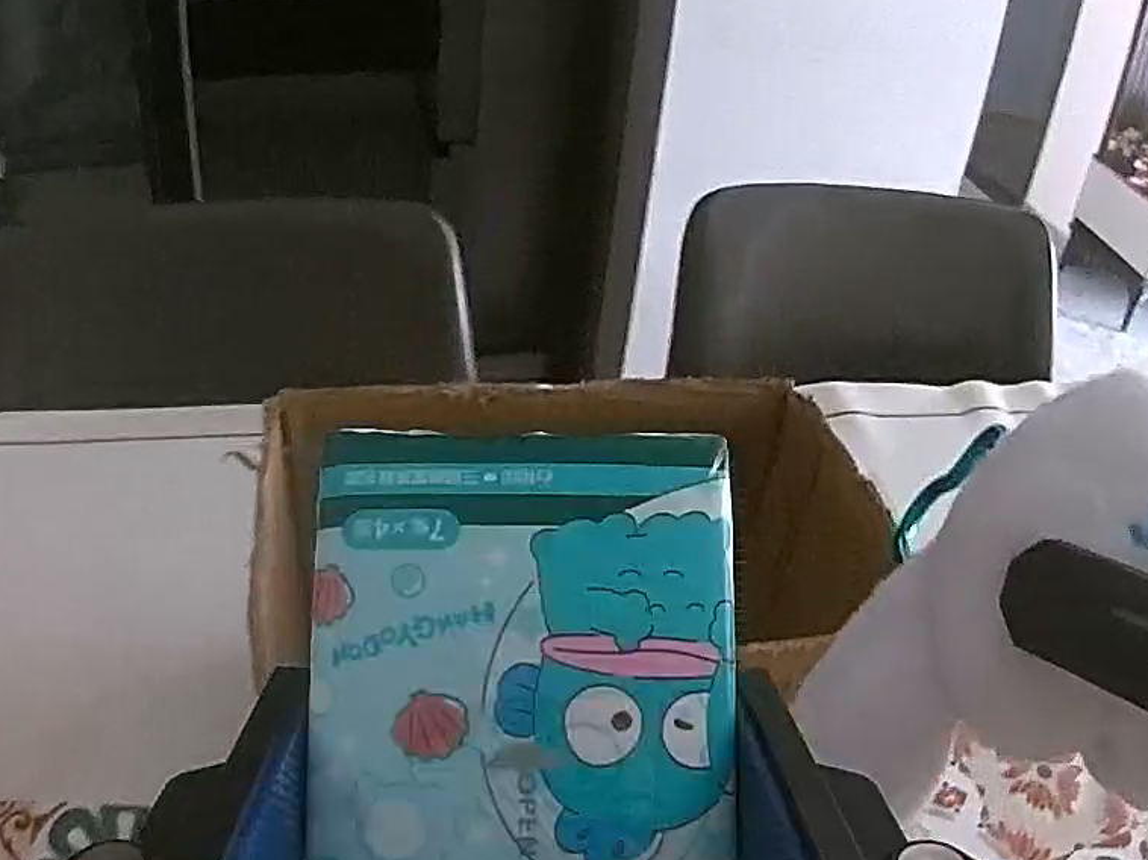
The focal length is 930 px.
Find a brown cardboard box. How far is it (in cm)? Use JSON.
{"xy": [811, 521], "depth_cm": 39.8}
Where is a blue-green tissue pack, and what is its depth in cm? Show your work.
Position in the image: (524, 822)
Edges: (309, 718), (733, 723)
Size in the image = sqrt((733 - 309)**2 + (723 - 718)**2) = 424 px
True size ~ 4.9 cm
Depth = focal length * true size / size in the image = 930 * 4.9 / 424 = 10.7 cm
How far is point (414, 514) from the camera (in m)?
0.110
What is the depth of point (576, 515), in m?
0.110
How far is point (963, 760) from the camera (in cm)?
42.8
